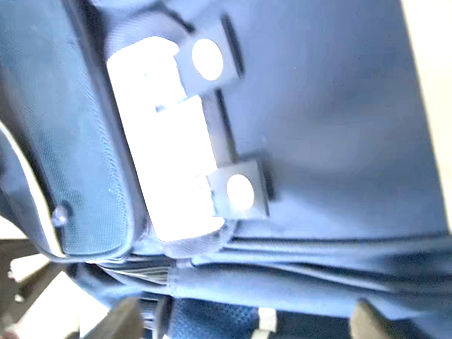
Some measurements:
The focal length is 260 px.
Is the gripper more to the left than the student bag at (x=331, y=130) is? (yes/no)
Yes
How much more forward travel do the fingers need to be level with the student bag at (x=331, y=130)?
For the fingertips to be even with the student bag at (x=331, y=130), the arm must advance 4.2 cm.
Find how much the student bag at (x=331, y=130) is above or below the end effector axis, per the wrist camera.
From the hand camera's perspective, the student bag at (x=331, y=130) is offset from the gripper centerline by 4.9 cm up.
